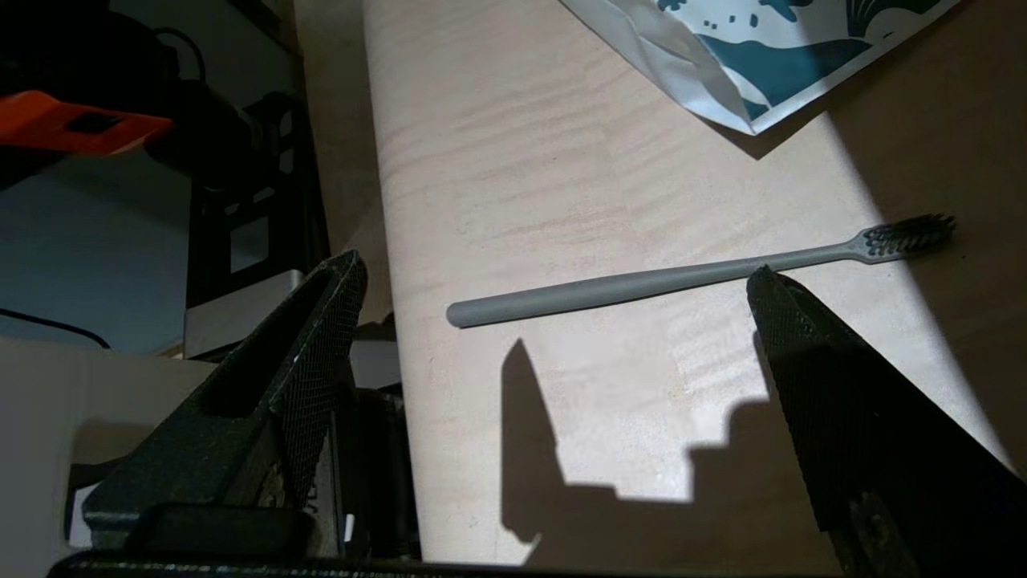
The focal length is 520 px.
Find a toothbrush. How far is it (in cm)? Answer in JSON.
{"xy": [659, 282], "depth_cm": 19.3}
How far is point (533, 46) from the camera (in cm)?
26.2
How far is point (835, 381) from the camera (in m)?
0.087
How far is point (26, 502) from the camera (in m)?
0.231
